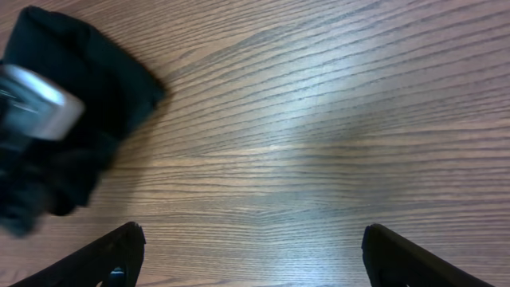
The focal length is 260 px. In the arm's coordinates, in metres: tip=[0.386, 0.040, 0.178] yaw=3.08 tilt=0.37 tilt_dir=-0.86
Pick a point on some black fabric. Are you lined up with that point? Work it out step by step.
Black fabric: at (57, 46)
Spot straight below the gripper: (300, 147)
Gap right in the picture ≈ -0.279 m
Gap up in the picture ≈ 0.111 m
Picture right, in the arm's axes = (cos(yaw), sin(yaw)) = (cos(3.08), sin(3.08)) = (-0.998, 0.062)
Picture up, in the arm's axes = (-sin(yaw), cos(yaw)) = (-0.062, -0.998)
Move = gap right * picture right + gap up * picture up = -0.279 * (-0.998, 0.062) + 0.111 * (-0.062, -0.998) = (0.272, -0.128) m
Goal = tip + move = (0.386, 0.040) + (0.272, -0.128) = (0.658, -0.088) m
Length of the move = sqrt(0.272^2 + (-0.128)^2) = 0.301 m
Lined up (within 0.02 m)? 0.301 >= 0.02, so no
